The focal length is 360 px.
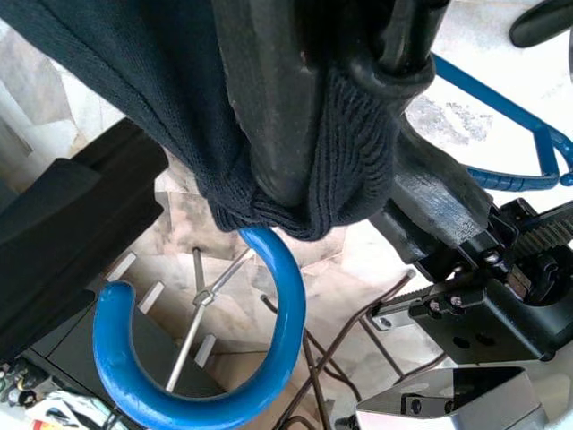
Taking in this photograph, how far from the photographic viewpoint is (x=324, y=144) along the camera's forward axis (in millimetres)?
63

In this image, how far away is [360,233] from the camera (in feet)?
3.339

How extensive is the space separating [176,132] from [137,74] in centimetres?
1.4

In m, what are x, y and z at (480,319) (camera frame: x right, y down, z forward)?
(0.076, 0.044, 0.142)

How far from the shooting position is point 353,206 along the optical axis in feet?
0.248

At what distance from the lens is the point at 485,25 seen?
0.738 metres

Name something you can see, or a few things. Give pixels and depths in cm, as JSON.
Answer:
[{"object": "blue hook", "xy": [287, 339], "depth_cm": 10.1}]

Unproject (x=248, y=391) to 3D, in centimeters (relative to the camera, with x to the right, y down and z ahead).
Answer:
(-1.0, 4.8, 9.5)

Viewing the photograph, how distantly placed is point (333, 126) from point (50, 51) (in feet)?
0.208

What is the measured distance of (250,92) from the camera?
0.065m

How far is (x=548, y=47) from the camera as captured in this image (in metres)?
0.738

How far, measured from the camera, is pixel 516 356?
142 millimetres

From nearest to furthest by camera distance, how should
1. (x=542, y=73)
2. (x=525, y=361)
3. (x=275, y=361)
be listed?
(x=275, y=361), (x=525, y=361), (x=542, y=73)

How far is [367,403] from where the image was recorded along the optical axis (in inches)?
6.34

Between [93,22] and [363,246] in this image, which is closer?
[93,22]

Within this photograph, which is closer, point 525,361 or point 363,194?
point 363,194

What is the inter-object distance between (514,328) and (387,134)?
116 millimetres

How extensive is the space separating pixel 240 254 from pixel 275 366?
3.137 ft
